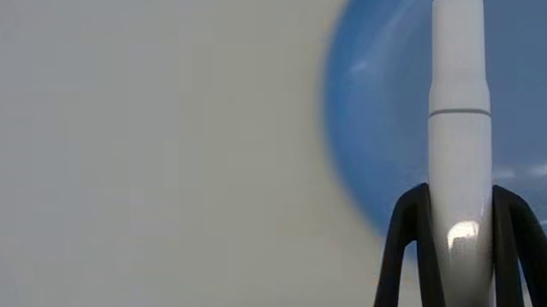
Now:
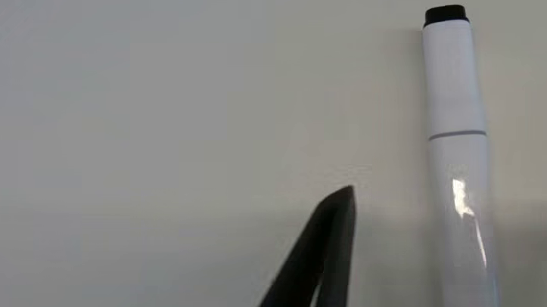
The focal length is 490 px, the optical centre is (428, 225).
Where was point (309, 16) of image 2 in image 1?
[172, 22]
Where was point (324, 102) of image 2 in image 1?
[181, 59]
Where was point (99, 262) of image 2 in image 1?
[100, 150]
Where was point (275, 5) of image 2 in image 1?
[159, 21]
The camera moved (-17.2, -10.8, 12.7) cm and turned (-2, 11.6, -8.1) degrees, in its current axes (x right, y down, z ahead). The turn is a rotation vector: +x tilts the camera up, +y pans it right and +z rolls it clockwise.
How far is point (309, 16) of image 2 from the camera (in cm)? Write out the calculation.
Same point in image 1: (172, 22)
Lens distortion: small
With the camera's turn undone = (172, 22) rotated by (2, -11.6, 8.1) degrees = (62, -75)
Shift in x = 62 - 309 = -247 px
Pixels from centre = 62 - 428 = -366 px
Depth = (focal length * move right - pixels from centre * move ahead) / shift = (490 * (-17.2) - (-366) * 12.7) / (-247) = (-8428 - (-4648.2)) / (-247) = -3779.8 / (-247) = 15.3 cm
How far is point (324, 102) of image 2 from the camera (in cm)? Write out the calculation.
Same point in image 1: (181, 59)
Lens distortion: small
With the camera's turn undone = (181, 59) rotated by (2, -11.6, 8.1) degrees = (69, -30)
Shift in x = 69 - 324 = -255 px
Pixels from centre = 69 - 428 = -359 px
Depth = (focal length * move right - pixels from centre * move ahead) / shift = (490 * (-17.2) - (-359) * 12.7) / (-255) = (-8428 - (-4559.3)) / (-255) = -3868.7 / (-255) = 15.2 cm
